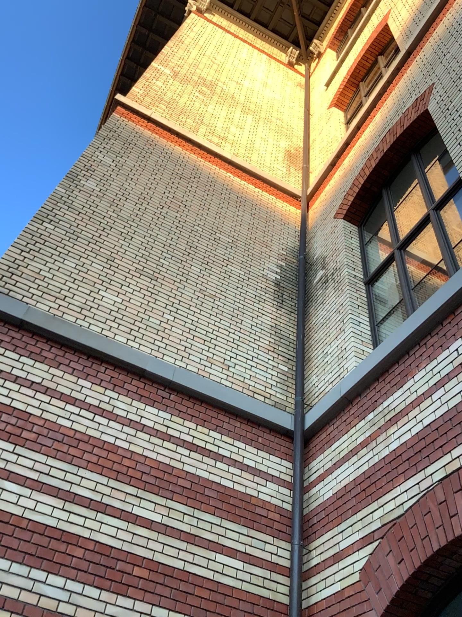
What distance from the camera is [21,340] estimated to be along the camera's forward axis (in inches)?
180

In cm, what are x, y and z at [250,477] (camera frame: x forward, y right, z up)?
(468, 18, -159)

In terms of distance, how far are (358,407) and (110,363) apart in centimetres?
229

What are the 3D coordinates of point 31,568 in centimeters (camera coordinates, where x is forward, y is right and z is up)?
(343, -133, -177)

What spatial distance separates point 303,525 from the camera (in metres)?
4.45

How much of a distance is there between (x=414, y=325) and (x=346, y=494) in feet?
4.82

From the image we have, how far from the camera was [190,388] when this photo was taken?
497 centimetres

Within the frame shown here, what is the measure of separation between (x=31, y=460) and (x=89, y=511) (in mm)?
579

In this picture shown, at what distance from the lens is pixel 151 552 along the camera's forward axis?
3848 mm

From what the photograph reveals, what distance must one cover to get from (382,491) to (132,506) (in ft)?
6.25

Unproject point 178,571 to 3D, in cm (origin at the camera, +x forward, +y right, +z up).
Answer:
(384, -39, -200)

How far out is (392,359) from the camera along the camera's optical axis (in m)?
4.36

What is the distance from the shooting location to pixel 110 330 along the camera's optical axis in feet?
16.4

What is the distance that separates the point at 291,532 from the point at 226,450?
0.89 m

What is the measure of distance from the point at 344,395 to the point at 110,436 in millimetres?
2132

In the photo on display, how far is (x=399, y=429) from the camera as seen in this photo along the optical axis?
12.8ft

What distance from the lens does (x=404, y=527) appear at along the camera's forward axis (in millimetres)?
3387

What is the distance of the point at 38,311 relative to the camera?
4.80 m
